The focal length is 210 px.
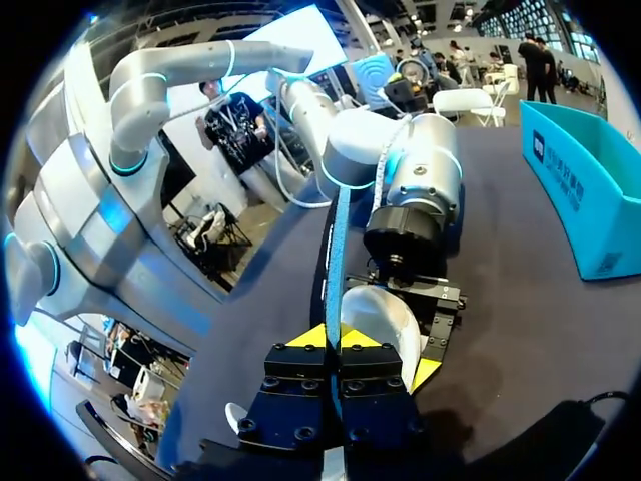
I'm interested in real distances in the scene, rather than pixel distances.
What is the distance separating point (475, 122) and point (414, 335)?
3159 mm

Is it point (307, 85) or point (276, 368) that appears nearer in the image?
point (276, 368)

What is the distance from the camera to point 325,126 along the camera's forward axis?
34.6 cm

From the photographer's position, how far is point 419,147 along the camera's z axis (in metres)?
0.241

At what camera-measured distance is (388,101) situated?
2068 mm

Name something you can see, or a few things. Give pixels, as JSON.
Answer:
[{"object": "blue underside", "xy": [338, 242]}]

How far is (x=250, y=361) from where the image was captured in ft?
0.918

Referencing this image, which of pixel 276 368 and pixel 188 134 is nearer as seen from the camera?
pixel 276 368

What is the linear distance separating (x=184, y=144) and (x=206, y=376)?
2.950m

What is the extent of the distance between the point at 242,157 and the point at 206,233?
2.620ft

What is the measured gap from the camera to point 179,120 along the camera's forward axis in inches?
72.96

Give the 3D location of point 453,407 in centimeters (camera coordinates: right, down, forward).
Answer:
(11.9, 16.2, 14.0)

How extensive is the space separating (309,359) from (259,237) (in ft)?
7.521

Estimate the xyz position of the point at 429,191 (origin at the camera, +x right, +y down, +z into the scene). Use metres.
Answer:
(0.105, -0.061, 0.212)

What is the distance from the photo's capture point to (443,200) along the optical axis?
0.695 ft

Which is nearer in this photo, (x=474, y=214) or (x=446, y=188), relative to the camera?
(x=446, y=188)

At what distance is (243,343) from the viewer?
1.019 ft

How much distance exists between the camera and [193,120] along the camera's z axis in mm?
2037
